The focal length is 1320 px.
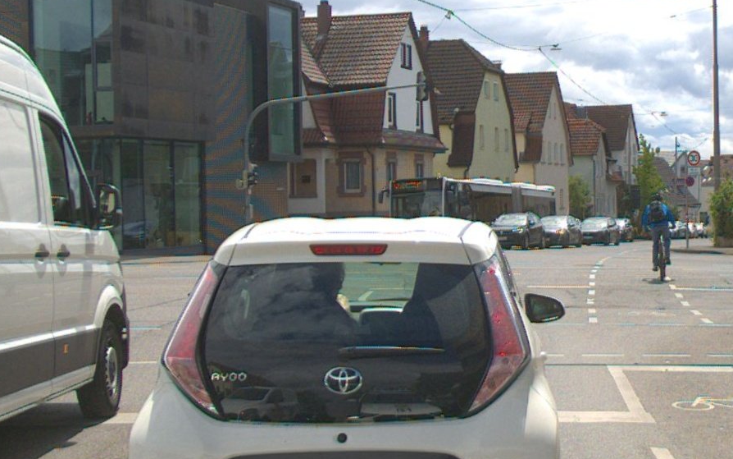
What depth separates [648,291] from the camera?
24.7m

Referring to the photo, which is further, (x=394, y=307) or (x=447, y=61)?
(x=447, y=61)

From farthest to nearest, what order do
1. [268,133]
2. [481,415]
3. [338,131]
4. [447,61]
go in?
1. [447,61]
2. [338,131]
3. [268,133]
4. [481,415]

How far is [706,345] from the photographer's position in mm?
15019

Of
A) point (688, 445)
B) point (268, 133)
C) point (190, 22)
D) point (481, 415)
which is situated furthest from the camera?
point (268, 133)

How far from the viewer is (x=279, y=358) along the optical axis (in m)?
4.90

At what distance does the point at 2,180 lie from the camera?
26.3 feet

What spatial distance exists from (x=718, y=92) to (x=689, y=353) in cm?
4444

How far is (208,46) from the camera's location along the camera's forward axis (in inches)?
1883

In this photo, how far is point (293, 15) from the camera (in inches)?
2159

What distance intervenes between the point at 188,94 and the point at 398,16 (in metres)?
21.5

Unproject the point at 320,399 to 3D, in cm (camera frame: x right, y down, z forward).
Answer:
(-16, 59, 489)

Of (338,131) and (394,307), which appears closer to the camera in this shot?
(394,307)

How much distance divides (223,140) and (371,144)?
13097 mm

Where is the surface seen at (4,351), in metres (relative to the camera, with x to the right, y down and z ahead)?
(-1.99, 0.65, 7.72)

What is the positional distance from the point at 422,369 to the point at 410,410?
0.18m

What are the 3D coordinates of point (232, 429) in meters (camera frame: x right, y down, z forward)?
(-0.47, 0.68, 4.87)

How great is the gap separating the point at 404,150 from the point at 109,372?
54354 millimetres

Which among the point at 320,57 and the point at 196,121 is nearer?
the point at 196,121

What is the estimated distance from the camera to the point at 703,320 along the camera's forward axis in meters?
18.5

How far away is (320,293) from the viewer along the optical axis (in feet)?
19.0

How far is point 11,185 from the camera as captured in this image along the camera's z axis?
8167mm

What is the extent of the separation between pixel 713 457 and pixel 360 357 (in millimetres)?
4138
